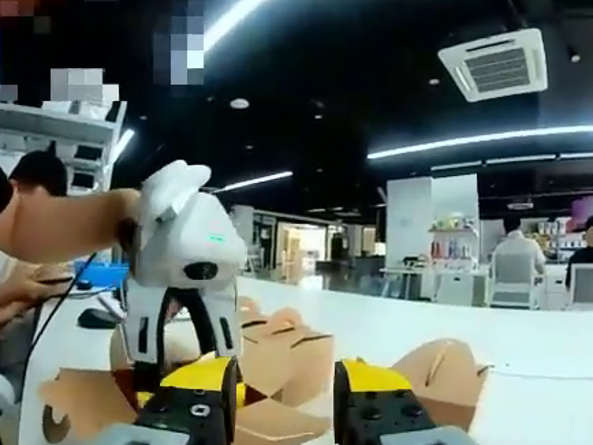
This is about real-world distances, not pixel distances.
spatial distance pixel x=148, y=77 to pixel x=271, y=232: 3565mm
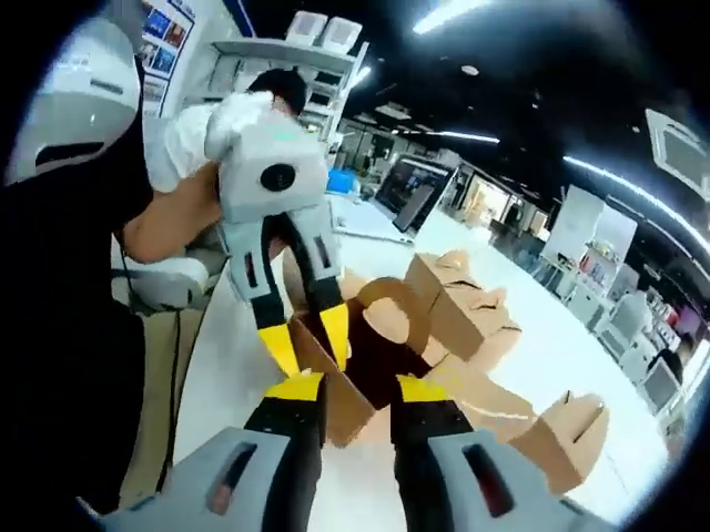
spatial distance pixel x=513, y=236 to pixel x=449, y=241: 4616mm
